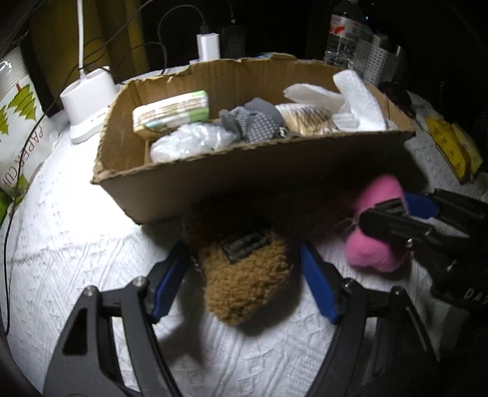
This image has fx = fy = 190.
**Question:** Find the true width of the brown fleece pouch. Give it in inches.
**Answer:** 2.0 in

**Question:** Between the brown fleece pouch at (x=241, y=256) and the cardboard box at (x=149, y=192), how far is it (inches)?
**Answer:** 2.3 in

